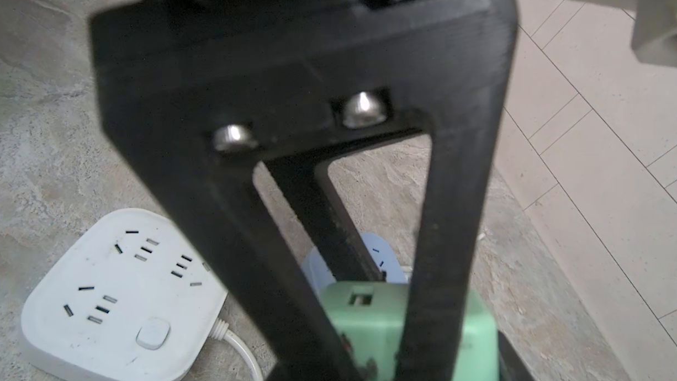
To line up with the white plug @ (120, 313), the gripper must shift left.
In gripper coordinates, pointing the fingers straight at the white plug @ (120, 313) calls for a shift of 16.2 cm left and 10.1 cm down.
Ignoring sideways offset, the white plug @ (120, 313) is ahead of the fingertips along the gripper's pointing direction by 9.9 cm.
